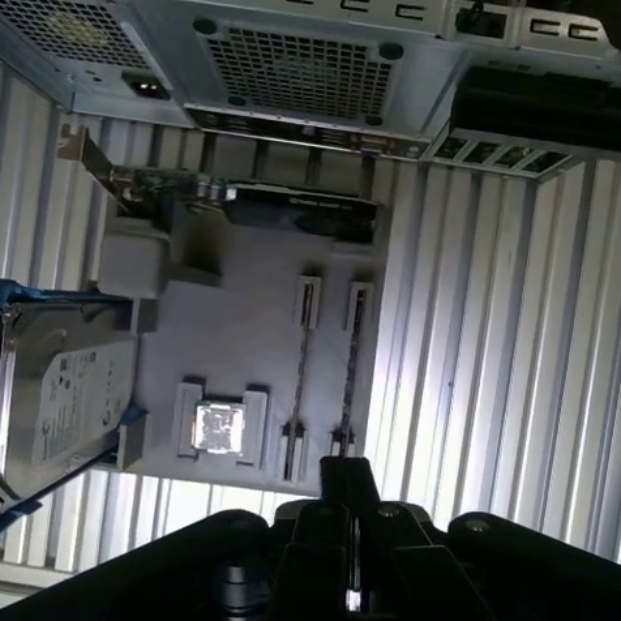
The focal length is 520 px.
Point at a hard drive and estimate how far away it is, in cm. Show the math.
Location: (48, 386)
Edge pixels: (36, 497), (56, 293)
Size in pixels = sqrt((56 - 36)^2 + (497 - 293)^2) = 205 px
Physical size ≈ 10.5 cm
Depth = focal length * physical size / size in pixels = 520 * 10.5 / 205 = 26.6 cm
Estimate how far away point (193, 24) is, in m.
0.223
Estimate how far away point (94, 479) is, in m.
0.385
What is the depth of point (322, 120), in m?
0.313
